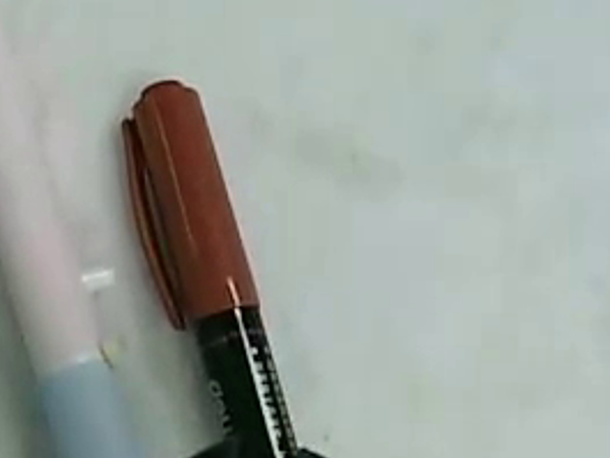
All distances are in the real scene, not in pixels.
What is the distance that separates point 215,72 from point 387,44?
33mm

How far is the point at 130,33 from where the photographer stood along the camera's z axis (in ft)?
0.636

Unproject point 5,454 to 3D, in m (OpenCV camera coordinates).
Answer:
(-0.050, 0.038, 0.172)

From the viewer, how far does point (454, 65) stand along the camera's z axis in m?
0.199

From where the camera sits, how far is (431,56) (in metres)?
0.199

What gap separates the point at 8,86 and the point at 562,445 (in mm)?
117

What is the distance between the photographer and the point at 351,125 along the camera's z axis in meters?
0.193

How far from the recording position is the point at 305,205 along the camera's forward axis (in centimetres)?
18.8

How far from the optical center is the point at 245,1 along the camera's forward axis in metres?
0.198

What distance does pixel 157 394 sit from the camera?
176mm

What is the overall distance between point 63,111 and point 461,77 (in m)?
0.074

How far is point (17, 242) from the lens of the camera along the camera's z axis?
0.178m

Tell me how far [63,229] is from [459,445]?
79 mm

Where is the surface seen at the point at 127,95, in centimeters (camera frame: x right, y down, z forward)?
(-3.2, -2.4, 19.0)

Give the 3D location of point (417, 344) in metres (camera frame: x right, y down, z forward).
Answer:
(0.020, 0.021, 0.184)

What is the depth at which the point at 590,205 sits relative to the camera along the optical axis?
0.639 feet

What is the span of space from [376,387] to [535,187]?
0.049 meters

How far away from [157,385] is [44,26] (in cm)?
6.9
